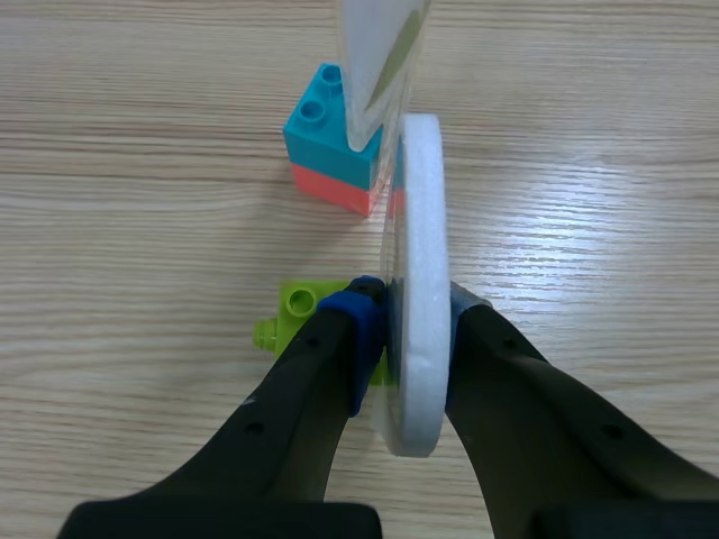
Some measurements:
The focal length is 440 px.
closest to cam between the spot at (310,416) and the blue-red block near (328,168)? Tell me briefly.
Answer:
The spot at (310,416), it seems.
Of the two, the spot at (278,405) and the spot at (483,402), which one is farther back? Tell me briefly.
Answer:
the spot at (483,402)
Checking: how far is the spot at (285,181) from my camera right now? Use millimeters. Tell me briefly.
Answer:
Its depth is about 189mm.
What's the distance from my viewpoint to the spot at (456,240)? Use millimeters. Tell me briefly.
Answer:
Roughly 179mm.
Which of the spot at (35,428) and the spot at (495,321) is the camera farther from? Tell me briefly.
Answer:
The spot at (35,428) is further away.
